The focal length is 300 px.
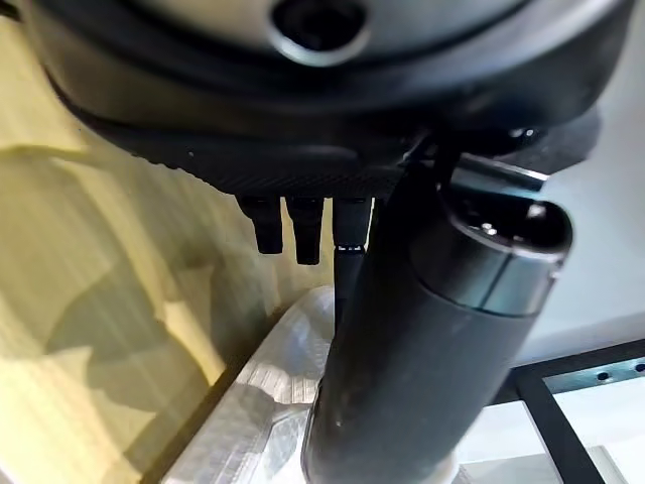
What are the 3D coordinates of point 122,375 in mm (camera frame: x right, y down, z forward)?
(-83, 47, 117)

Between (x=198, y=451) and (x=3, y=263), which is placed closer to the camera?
(x=3, y=263)

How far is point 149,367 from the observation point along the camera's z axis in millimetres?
129

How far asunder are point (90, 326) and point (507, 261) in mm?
136

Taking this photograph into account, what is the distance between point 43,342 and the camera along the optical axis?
0.319ft

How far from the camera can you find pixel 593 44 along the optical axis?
4.3cm

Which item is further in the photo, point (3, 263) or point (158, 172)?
point (158, 172)

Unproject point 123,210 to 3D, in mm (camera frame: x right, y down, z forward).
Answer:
(-95, -19, 136)

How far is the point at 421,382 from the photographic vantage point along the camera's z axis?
6.5cm

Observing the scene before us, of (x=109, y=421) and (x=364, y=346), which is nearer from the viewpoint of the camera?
(x=364, y=346)

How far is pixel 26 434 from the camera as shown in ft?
0.286

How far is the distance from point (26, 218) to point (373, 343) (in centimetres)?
12.1

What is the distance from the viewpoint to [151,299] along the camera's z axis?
13.9 cm

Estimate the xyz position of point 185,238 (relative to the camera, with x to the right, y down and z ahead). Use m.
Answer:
(-0.084, -0.008, 0.169)

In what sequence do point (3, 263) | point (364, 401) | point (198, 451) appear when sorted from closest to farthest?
point (364, 401)
point (3, 263)
point (198, 451)

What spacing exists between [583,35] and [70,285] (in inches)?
5.95

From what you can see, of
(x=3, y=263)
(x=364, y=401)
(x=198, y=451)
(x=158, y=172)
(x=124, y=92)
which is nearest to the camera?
(x=124, y=92)

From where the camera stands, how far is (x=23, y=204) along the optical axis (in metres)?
0.102

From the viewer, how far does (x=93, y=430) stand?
10.3 centimetres

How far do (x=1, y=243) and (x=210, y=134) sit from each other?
0.299ft

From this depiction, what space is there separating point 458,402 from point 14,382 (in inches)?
4.82

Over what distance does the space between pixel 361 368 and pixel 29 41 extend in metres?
0.159

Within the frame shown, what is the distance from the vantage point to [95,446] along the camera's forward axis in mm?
102
